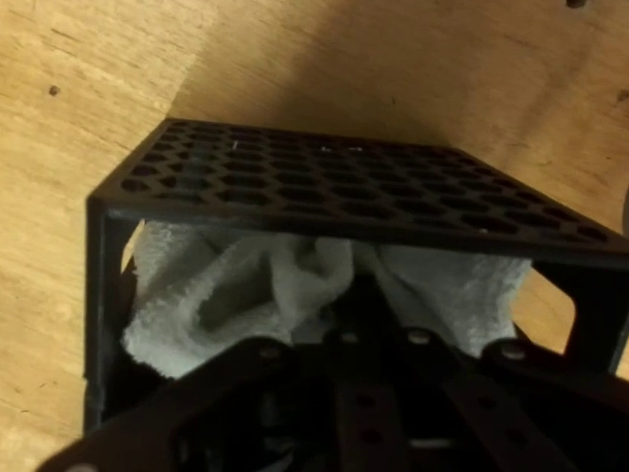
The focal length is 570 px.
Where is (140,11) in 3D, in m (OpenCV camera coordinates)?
(-0.073, -0.095, 0.232)

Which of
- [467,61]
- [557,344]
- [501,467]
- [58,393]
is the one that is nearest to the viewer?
[501,467]

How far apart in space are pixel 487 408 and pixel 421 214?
0.061m

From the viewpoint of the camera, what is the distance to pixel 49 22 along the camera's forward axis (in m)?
0.229

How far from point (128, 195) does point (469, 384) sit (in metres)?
0.083

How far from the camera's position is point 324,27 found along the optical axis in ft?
0.798

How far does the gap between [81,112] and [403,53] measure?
0.143 metres

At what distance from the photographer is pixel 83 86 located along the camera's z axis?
239mm

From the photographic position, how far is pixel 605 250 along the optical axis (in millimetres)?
141

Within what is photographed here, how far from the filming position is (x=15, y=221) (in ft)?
0.837

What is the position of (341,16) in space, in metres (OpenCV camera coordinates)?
(0.011, -0.092, 0.243)

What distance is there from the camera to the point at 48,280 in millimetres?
267

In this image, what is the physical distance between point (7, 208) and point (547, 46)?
252mm

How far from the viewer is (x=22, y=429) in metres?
0.293

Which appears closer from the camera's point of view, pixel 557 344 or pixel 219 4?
pixel 219 4

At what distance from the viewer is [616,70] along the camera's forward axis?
0.264 meters

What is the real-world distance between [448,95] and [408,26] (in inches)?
1.38

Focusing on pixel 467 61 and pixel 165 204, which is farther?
pixel 467 61

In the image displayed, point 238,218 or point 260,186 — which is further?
point 260,186

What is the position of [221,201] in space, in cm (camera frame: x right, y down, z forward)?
(-2.4, -0.9, 14.2)

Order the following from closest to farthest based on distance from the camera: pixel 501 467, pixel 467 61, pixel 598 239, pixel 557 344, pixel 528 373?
pixel 501 467 < pixel 528 373 < pixel 598 239 < pixel 467 61 < pixel 557 344

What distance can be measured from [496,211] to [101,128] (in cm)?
17.2

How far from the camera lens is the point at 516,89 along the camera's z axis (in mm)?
262
